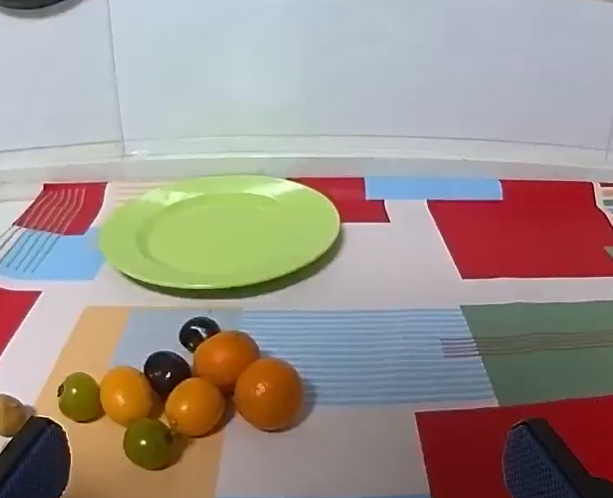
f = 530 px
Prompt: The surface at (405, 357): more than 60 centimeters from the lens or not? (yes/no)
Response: no

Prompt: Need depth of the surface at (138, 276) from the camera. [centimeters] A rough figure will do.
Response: 40 centimeters

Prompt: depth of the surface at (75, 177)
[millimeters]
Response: 574 millimeters

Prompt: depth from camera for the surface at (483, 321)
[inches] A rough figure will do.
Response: 15 inches

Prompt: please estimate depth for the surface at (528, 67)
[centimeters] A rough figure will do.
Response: 53 centimeters

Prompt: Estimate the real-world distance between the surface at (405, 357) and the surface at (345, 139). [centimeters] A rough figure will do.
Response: 30 centimeters

